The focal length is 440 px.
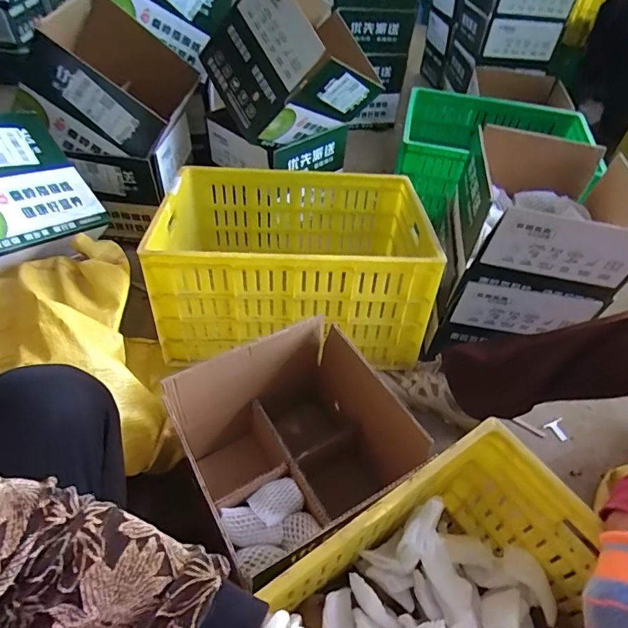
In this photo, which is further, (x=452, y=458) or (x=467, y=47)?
(x=467, y=47)

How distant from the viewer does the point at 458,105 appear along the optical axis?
1338 mm

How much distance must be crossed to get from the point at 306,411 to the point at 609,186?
71.8cm

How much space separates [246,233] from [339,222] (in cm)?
21.8

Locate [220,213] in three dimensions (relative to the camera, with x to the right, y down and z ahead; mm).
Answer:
(-208, -225, 990)

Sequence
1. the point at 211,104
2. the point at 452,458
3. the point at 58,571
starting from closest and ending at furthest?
the point at 58,571
the point at 452,458
the point at 211,104

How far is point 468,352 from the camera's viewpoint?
79.0cm

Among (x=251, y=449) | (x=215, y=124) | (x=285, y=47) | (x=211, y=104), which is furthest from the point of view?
(x=211, y=104)

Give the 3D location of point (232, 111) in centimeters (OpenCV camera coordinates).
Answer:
(-18.4, -45.6, 100.4)

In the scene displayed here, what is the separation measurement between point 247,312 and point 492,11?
1.33 meters

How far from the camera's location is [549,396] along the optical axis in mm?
709

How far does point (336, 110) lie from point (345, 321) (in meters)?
0.55

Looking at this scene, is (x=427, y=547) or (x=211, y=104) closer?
(x=427, y=547)

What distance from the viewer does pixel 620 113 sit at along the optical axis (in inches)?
62.15

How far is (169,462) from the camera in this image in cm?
71.0

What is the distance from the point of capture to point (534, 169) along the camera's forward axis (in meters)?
0.90

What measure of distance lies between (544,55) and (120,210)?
1474 millimetres

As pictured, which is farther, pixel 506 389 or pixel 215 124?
pixel 215 124

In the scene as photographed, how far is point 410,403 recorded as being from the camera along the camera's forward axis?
879 mm

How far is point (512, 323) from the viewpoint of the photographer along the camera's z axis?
81.1cm

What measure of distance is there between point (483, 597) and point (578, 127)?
126.2cm

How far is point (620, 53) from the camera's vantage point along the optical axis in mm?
1513

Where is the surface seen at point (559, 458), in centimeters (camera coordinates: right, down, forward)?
(46.4, 27.4, 83.9)
